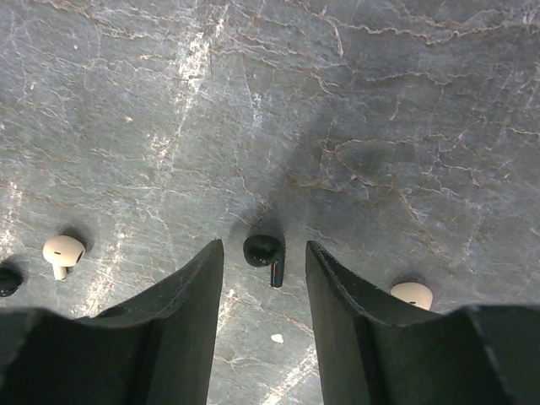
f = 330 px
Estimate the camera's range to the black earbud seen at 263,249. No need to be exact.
About 150 mm

